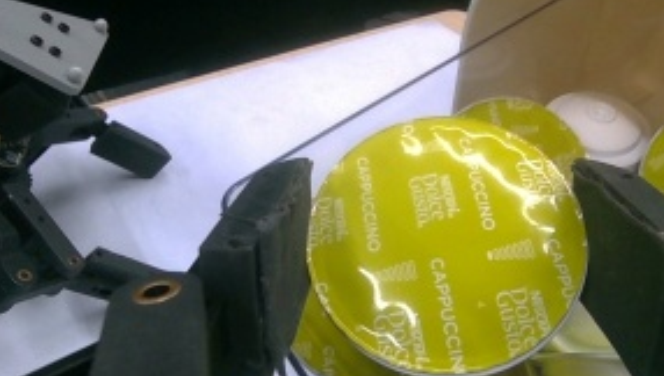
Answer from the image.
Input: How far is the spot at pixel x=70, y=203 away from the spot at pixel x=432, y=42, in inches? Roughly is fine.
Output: approximately 13 in
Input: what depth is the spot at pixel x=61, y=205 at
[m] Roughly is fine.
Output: approximately 0.32 m
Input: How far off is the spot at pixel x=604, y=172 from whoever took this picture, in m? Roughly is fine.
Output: approximately 0.09 m
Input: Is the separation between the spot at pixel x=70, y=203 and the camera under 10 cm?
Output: nope
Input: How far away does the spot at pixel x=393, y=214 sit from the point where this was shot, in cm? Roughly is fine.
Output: approximately 9 cm
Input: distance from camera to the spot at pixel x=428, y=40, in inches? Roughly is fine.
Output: approximately 19 in
